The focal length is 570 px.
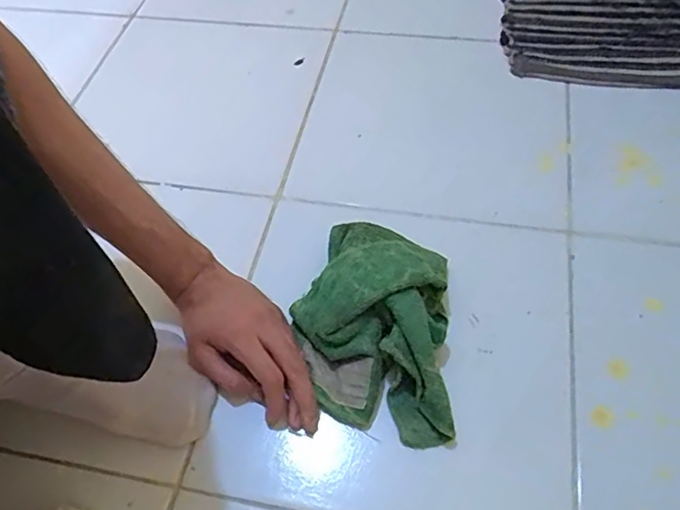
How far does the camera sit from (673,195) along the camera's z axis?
0.568 metres

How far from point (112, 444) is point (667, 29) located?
768 millimetres

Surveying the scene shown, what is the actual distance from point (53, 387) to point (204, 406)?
4.72 inches

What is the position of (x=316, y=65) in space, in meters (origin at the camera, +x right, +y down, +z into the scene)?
(-0.030, -0.245, 0.744)

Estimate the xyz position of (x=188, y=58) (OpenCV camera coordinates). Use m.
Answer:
(-0.224, -0.291, 0.847)

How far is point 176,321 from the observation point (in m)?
0.517

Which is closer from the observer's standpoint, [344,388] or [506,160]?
[344,388]

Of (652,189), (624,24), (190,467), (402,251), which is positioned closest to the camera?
(190,467)

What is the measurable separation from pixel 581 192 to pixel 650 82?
20.2cm

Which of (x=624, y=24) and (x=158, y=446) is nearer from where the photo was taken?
(x=158, y=446)

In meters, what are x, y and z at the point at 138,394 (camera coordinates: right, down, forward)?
(-0.166, 0.115, 0.473)

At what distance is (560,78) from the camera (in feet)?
2.244

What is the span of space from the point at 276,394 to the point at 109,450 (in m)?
0.146

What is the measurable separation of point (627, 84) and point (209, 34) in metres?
0.559

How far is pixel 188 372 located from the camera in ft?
1.610

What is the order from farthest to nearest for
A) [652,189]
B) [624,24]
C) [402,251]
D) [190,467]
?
[624,24]
[652,189]
[402,251]
[190,467]

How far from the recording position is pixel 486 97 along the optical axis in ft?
2.519

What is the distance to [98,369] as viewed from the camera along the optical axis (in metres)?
0.384

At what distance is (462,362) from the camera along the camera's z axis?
0.499 m

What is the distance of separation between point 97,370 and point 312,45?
1.718 ft

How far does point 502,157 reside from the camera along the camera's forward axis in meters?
0.752

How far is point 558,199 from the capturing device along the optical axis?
0.616m

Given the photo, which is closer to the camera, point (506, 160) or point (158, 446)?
point (158, 446)
